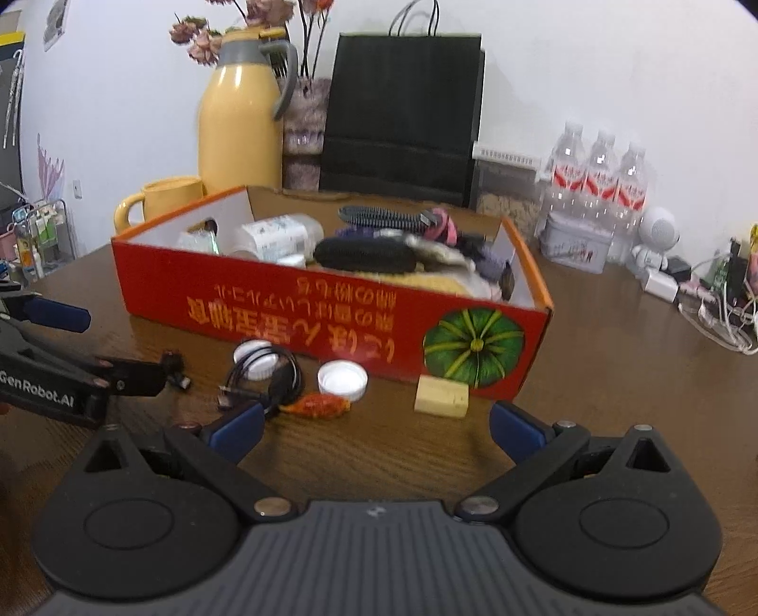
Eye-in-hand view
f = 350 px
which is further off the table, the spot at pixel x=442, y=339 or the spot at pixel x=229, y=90 The spot at pixel x=229, y=90.
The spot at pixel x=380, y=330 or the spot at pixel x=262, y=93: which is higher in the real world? The spot at pixel x=262, y=93.
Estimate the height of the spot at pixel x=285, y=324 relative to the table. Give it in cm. 3.0 cm.
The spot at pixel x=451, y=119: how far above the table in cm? 17.6 cm.
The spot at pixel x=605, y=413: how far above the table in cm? 0.0 cm.
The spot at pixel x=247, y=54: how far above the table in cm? 26.6 cm.
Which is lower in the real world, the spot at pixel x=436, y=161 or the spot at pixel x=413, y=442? The spot at pixel x=413, y=442.
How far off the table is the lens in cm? 15.1 cm.
